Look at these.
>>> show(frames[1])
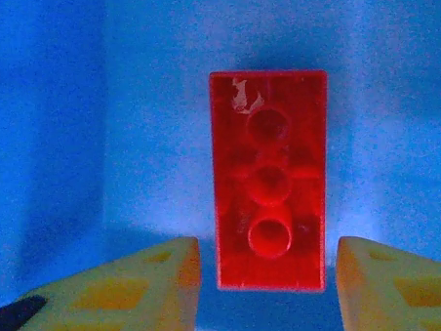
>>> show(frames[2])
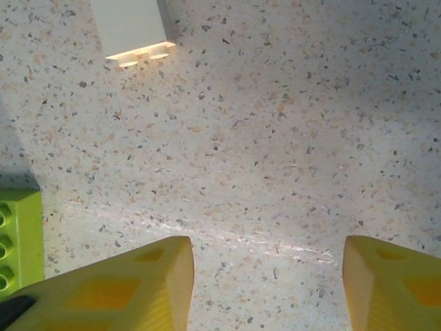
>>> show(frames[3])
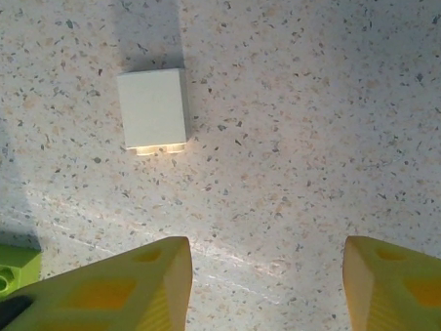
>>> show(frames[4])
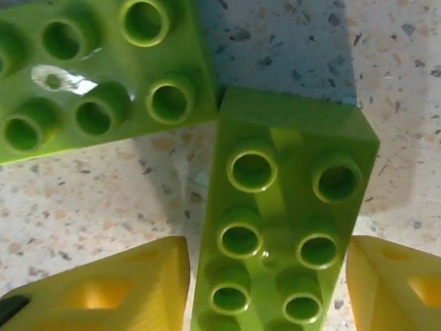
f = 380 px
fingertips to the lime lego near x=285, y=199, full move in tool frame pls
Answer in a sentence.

0.3 cm to the right, 2.3 cm up and 0.7 cm back to get there.

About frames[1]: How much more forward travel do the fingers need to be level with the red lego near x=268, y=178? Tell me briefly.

2.3 cm along the approach axis.

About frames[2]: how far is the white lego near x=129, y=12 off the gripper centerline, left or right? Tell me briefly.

6.4 cm to the left.

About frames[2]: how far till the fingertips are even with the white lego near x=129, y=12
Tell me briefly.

The white lego near x=129, y=12: 11.2 cm.

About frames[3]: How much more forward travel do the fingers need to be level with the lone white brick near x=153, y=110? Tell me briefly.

10.4 cm in the pointing direction.

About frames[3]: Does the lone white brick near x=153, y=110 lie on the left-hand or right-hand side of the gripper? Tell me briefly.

Confirmed: left.

